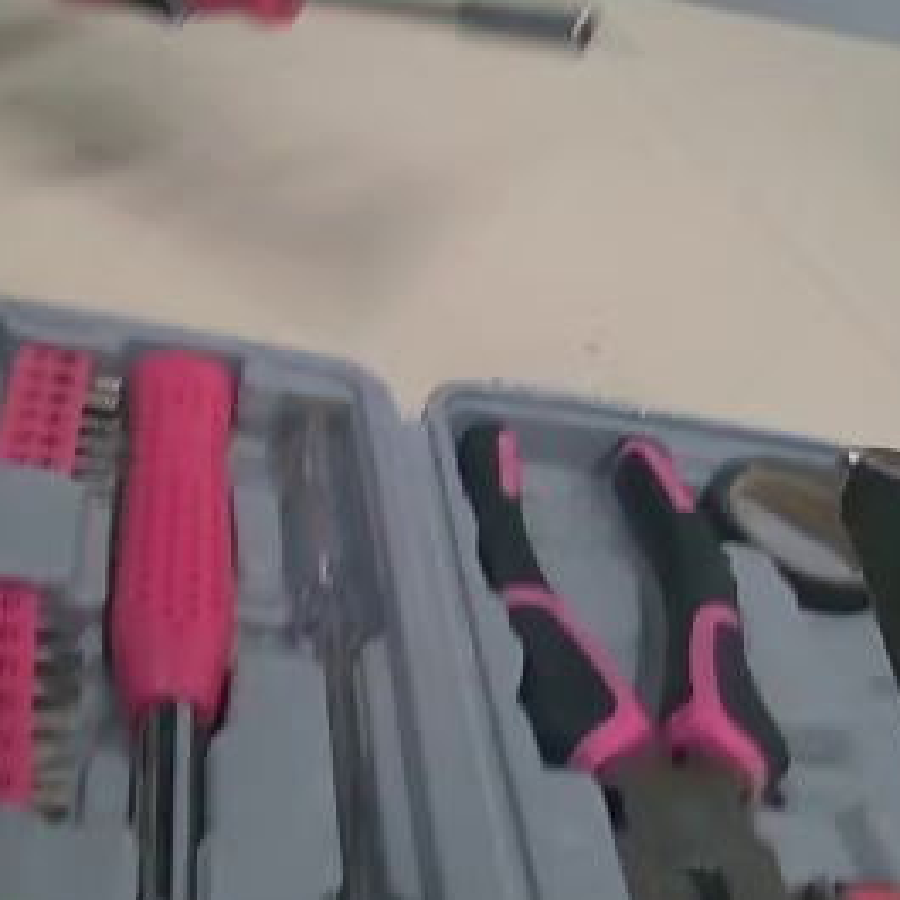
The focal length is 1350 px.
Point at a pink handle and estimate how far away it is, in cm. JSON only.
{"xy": [168, 623], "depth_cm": 22.9}
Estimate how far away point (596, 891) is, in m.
0.206
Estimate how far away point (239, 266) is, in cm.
38.0
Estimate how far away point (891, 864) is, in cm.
22.8
